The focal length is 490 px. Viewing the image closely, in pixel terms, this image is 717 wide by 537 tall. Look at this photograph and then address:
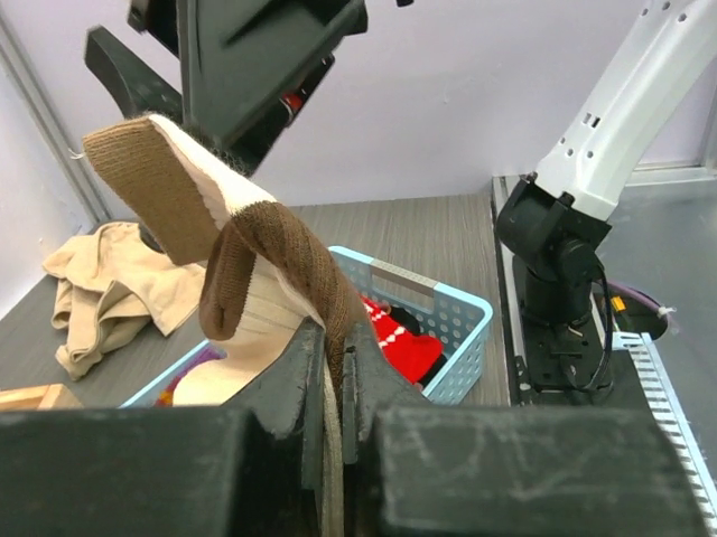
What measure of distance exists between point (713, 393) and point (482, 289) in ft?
0.78

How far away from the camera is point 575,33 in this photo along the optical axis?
2.072 feet

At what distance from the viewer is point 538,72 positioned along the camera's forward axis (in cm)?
66.6

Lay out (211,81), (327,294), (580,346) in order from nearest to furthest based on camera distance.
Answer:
1. (327,294)
2. (211,81)
3. (580,346)

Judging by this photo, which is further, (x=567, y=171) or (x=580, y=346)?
(x=580, y=346)

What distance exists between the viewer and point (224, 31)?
0.15 m

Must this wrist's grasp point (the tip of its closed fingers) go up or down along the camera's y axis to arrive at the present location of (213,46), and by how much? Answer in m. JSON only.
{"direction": "up", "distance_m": 0.088}

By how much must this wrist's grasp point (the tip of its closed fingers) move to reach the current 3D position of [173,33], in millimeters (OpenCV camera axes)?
(-85, -137, 89)

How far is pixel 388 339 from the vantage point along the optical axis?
42.2 cm

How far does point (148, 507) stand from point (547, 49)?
737mm

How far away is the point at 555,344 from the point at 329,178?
1.512 feet

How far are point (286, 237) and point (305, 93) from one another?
0.13 meters

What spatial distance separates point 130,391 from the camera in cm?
53.4

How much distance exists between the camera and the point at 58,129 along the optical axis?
0.81 metres

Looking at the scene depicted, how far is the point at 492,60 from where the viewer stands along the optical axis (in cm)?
66.4

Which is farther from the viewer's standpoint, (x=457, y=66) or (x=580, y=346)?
(x=457, y=66)

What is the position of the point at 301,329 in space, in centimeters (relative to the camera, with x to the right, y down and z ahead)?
(-1.5, 1.6, 13.0)

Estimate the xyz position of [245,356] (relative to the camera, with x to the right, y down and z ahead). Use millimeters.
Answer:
(-36, 28, 151)

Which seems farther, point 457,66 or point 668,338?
point 457,66

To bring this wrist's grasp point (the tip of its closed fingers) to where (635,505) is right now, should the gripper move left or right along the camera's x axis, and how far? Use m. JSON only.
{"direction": "right", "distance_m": 0.026}

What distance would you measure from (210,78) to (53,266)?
2.431 feet

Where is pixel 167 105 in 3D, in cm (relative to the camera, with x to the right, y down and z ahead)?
(-9.3, -7.9, 23.1)

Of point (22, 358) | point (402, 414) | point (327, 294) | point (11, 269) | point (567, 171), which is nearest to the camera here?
point (402, 414)

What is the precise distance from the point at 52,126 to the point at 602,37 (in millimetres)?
859

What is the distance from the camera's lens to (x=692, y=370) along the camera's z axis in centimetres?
44.3

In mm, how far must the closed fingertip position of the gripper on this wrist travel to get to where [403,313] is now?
359

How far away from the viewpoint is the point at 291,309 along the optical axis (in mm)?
135
